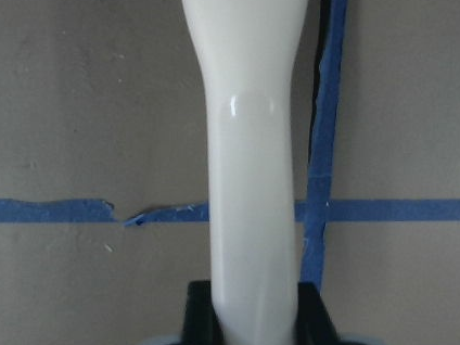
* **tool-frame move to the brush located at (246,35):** 0.3 cm to the left, 8.7 cm up, 1.2 cm back
